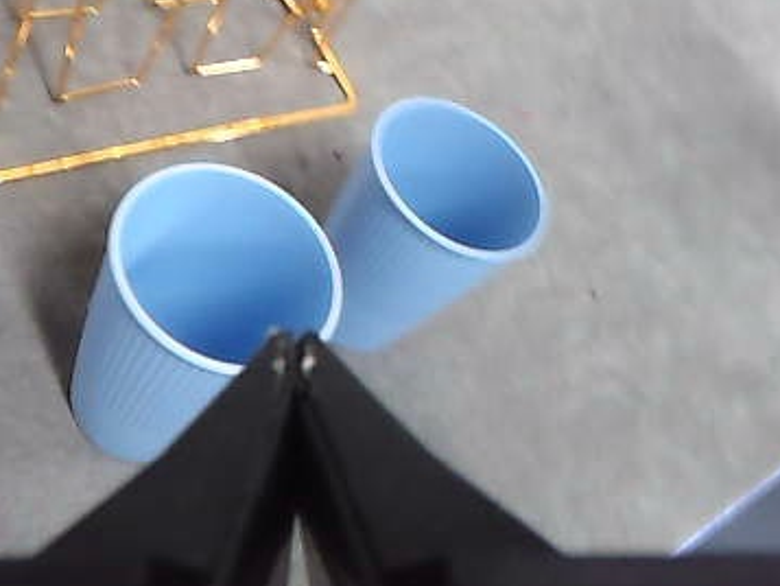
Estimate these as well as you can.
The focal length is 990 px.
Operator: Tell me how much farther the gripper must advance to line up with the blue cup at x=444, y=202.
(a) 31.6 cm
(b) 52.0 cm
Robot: (a)
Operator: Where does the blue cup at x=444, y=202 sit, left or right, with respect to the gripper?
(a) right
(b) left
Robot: (a)
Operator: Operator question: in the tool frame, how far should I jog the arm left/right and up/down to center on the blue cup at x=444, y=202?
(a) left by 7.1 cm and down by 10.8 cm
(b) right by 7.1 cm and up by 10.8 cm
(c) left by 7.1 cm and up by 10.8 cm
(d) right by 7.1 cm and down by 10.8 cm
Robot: (d)
